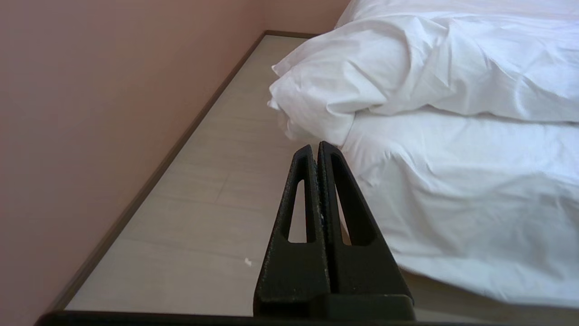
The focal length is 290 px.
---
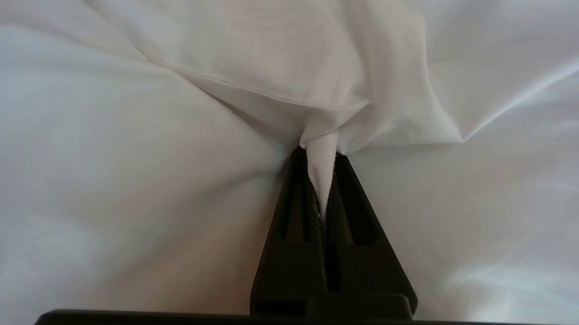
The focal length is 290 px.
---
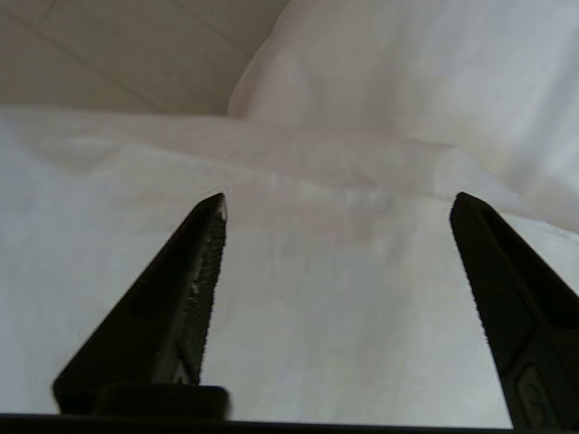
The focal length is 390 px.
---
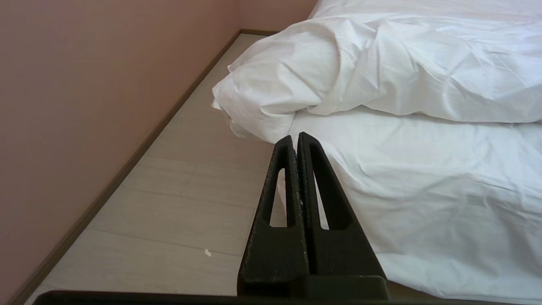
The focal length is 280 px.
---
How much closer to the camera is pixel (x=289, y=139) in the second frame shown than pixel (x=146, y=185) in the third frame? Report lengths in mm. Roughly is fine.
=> 43 mm
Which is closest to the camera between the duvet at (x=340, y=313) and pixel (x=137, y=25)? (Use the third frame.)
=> the duvet at (x=340, y=313)
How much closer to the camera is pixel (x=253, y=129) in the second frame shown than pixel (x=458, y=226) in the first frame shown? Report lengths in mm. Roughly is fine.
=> 382 mm
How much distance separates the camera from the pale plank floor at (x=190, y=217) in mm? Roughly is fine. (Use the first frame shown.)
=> 1042 mm
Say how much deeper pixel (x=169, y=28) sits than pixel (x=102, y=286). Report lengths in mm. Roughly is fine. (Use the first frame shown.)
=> 278 mm
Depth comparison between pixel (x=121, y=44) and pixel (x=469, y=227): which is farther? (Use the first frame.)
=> pixel (x=121, y=44)
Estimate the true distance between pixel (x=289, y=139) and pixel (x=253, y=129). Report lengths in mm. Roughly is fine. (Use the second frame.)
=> 16 mm
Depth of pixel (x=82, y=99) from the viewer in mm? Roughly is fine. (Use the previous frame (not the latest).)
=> 729 mm
